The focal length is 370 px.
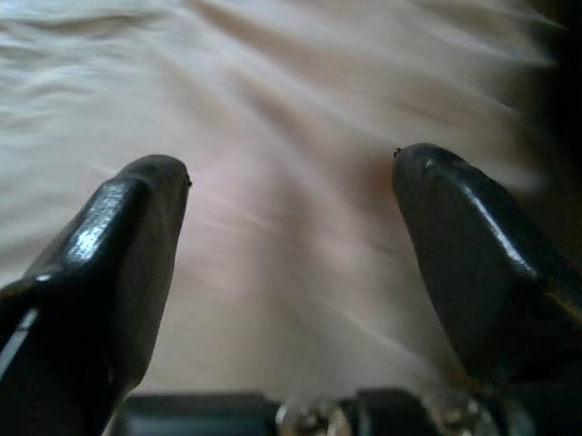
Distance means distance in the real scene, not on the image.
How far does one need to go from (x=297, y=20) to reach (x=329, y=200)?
0.17 meters

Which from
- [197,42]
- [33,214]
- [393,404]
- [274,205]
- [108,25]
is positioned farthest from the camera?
[108,25]

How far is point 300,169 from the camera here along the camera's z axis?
0.540 ft

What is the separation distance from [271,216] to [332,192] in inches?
1.08

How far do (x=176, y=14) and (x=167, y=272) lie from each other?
0.30 m

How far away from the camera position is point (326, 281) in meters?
0.13

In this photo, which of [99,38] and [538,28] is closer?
[538,28]

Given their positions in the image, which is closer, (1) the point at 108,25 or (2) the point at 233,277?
(2) the point at 233,277

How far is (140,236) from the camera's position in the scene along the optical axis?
0.06m

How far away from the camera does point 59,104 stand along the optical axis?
10.69 inches

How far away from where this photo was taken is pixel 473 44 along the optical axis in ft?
0.71

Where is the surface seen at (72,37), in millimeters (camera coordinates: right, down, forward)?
(-200, -163, 337)

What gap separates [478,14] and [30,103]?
1.068 feet

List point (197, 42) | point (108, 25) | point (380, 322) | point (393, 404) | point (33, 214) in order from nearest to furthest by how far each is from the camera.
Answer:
point (393, 404) < point (380, 322) < point (33, 214) < point (197, 42) < point (108, 25)

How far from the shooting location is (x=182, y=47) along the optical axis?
275 mm

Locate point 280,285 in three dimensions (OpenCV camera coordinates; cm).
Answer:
(-0.3, 2.6, 13.2)

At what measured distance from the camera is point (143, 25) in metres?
0.32

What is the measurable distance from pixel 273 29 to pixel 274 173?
0.14m

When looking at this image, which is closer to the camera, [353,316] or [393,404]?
[393,404]

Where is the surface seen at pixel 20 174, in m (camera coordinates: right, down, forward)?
(-0.161, -0.024, 0.219)

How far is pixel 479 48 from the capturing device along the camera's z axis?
0.703 ft

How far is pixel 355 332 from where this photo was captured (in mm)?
119

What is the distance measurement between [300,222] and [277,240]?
0.01 m
